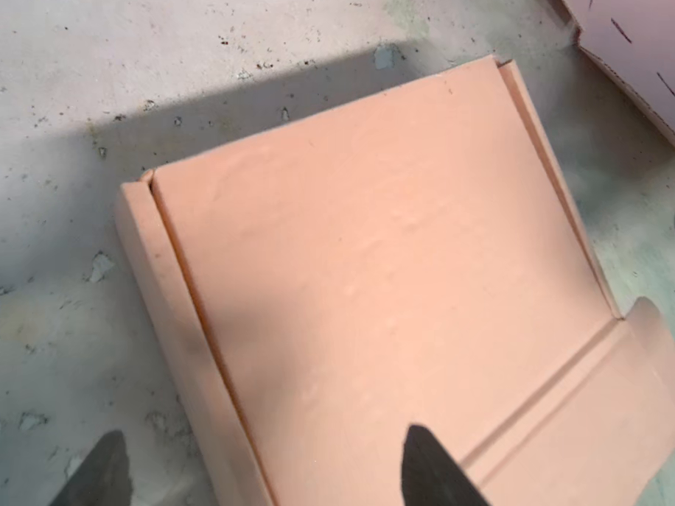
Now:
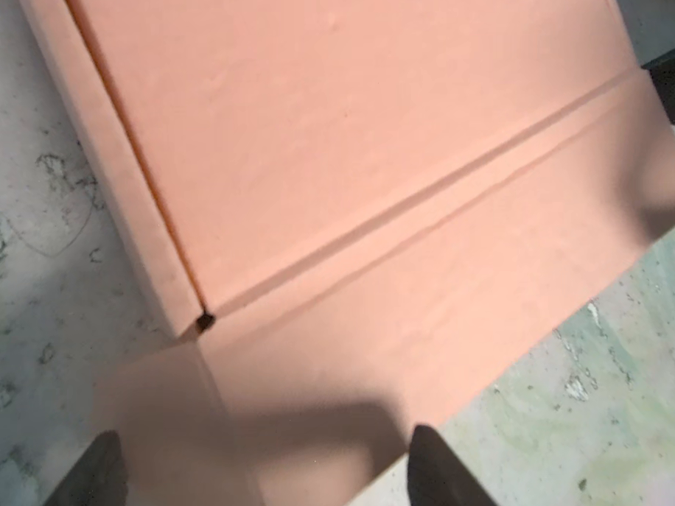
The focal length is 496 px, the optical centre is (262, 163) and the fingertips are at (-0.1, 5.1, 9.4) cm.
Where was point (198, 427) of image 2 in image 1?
out of view
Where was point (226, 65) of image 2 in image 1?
[318, 378]
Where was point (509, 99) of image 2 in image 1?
[521, 367]
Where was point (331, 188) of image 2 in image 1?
[392, 475]
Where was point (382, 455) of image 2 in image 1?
out of view
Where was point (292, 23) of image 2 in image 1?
[360, 334]
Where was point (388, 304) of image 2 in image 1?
out of view
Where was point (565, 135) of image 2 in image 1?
[566, 392]
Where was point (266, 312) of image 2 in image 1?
out of view
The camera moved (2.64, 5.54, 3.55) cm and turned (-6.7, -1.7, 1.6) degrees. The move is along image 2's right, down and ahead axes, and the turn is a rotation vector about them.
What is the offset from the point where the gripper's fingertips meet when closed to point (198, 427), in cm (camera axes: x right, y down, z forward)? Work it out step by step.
In image 1: out of view, so can't triangulate
Depth ≈ 9.4 cm
Right of the camera ≈ -1.2 cm
Down from the camera ≈ 4.6 cm
Offset = (right, down, depth) - fingertips = (-1.2, 4.6, 9.4) - (-0.1, 5.1, 9.4) = (-1.1, -0.5, 0.0) cm
Between the fingers? yes
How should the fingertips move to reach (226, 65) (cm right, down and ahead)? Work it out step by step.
In image 1: (318, 378)
Lens distortion: small, but non-square pixels can throw off triangulation
Depth ≈ 9.8 cm
Right of the camera = (x - centre x) × depth / focal length = (226 - 262) × 9.8 / 496 = -0.7 cm
Down from the camera = (y - centre y) × depth / focal length = (65 - 163) × 9.8 / 496 = -1.9 cm
Offset = (right, down, depth) - fingertips = (-0.7, -1.9, 9.8) - (-0.1, 5.1, 9.4) = (-0.6, -7.0, 0.4) cm
Between the fingers? no
